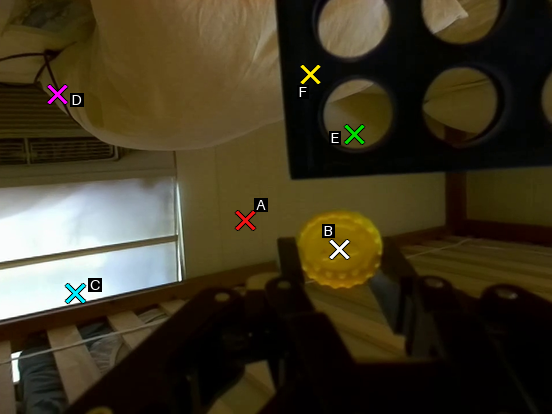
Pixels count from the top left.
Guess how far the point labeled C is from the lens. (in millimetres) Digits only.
1140
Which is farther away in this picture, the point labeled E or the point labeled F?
point labeled E
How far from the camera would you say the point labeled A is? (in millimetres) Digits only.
1395
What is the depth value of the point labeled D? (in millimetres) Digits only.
719
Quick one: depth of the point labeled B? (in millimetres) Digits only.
157
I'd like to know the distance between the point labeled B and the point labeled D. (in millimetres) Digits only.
723
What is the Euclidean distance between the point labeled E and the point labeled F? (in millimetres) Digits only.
1464
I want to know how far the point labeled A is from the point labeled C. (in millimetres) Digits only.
554
